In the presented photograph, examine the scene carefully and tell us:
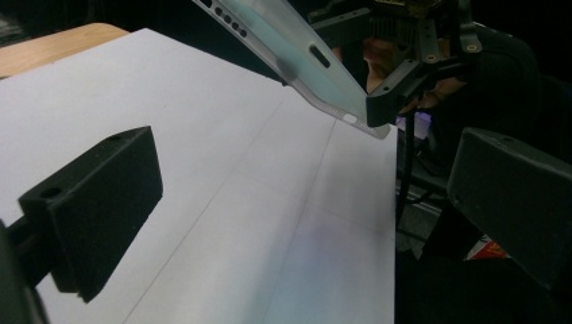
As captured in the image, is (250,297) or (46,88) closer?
(250,297)

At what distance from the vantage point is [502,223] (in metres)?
0.07

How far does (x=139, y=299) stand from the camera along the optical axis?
0.719 ft

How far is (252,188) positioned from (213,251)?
0.09 m

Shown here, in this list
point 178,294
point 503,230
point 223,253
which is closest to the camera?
point 503,230

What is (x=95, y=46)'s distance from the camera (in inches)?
17.97

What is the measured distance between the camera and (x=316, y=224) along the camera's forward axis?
317 mm

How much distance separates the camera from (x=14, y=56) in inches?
16.58

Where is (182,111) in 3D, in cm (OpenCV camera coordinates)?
(-14.0, -6.9, 39.7)

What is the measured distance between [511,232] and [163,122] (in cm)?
37.4

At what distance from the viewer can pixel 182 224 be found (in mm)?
274

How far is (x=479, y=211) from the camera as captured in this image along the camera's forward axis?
7.8cm

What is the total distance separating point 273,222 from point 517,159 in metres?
0.25

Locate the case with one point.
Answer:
(290, 54)

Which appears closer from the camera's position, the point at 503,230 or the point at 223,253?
the point at 503,230

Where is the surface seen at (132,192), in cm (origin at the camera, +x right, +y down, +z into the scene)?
(-4.0, 0.8, 7.6)

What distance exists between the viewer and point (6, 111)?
31.6cm

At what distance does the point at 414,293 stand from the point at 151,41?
557mm
